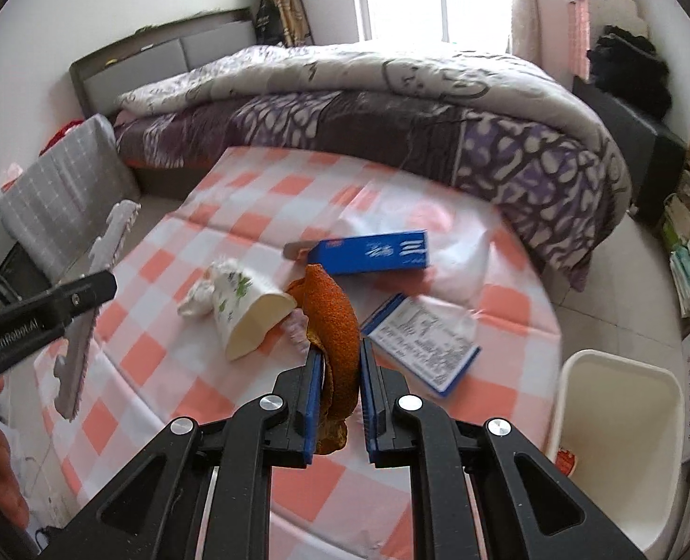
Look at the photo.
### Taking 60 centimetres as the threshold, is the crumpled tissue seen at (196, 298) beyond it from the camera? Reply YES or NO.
NO

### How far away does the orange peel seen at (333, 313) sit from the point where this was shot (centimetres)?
11.1 centimetres

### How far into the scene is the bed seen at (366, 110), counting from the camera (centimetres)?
45.5 centimetres

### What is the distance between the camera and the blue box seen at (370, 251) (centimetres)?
27.1 centimetres

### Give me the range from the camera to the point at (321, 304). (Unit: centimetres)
11.3 centimetres

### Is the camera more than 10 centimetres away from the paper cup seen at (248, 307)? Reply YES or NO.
YES

